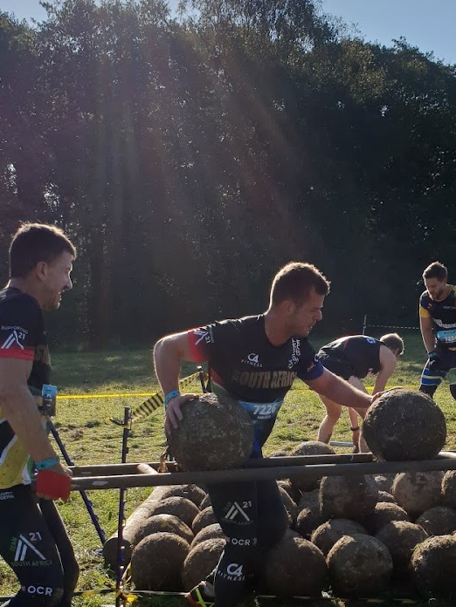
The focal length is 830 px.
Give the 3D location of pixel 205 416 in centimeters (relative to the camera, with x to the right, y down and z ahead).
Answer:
(-13, 65, 472)

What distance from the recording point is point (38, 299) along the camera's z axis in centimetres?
432

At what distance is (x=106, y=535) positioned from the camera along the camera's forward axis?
766 cm

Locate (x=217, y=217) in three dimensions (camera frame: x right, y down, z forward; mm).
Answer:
(-437, -3839, 38452)

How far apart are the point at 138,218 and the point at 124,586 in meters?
32.7

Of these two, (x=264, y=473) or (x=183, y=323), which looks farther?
(x=183, y=323)

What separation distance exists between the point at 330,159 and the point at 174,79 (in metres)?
8.20

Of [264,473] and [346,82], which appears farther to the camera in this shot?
[346,82]

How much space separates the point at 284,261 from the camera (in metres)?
38.3

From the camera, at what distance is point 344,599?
596cm

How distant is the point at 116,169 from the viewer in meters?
38.6

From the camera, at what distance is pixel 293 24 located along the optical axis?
144 ft

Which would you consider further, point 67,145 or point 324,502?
point 67,145

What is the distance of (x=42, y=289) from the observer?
171 inches

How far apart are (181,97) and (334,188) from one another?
27.3ft

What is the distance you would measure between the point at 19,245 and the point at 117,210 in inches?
1350

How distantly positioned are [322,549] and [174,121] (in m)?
34.8

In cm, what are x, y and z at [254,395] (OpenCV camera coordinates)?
(17, 59, 523)

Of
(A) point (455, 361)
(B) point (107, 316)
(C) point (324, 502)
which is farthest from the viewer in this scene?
(B) point (107, 316)

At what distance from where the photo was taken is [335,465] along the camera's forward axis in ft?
14.8

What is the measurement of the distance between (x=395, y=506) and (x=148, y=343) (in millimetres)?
30351

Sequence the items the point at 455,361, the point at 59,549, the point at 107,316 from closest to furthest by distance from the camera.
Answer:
the point at 59,549 → the point at 455,361 → the point at 107,316

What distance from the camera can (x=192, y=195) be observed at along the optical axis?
38.7 metres
